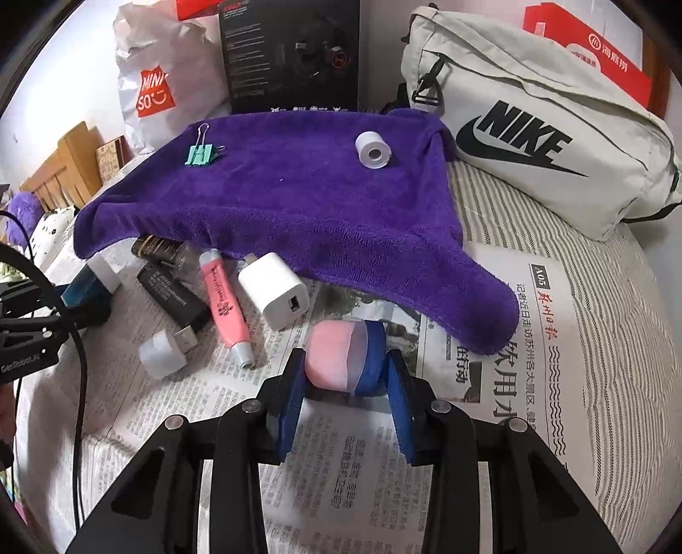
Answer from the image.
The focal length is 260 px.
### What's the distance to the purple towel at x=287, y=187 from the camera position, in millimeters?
Approximately 208 millimeters

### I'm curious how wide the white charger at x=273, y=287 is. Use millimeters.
Approximately 25 millimeters

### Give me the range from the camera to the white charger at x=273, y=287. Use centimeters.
Approximately 12.2 centimeters

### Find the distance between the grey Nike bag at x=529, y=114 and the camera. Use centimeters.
Approximately 15.8 centimeters

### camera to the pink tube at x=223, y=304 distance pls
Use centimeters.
Approximately 13.3 centimeters

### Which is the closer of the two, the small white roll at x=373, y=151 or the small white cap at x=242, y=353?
The small white cap

